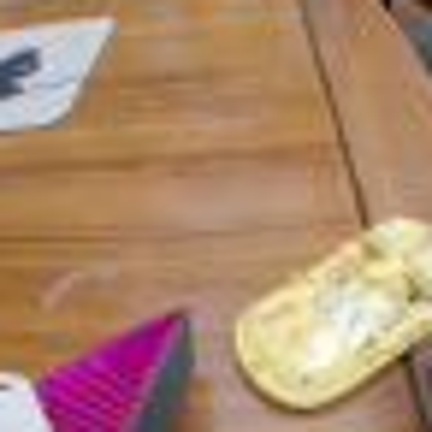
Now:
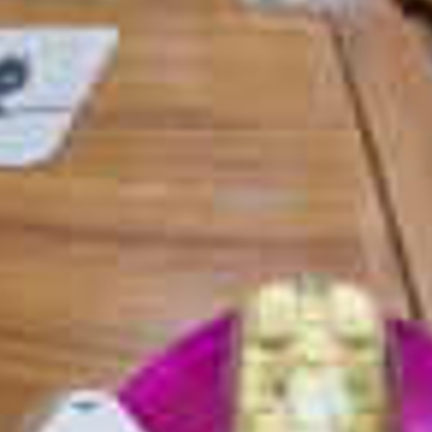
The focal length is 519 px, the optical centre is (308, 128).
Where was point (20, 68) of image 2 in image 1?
[32, 57]
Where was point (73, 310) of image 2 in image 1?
[87, 215]
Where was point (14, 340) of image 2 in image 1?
[41, 242]
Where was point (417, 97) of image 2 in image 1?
[369, 42]
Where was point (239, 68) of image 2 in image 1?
[217, 35]
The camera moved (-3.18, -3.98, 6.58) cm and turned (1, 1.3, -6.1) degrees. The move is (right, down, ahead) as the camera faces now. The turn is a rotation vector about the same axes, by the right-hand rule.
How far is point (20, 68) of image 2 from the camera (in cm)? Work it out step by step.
Same point in image 1: (32, 57)
Lens distortion: too large to triangulate
Estimated depth ≈ 37.5 cm
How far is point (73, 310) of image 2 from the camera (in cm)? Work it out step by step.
Same point in image 1: (87, 215)
Lens distortion: too large to triangulate
Estimated depth ≈ 19.9 cm
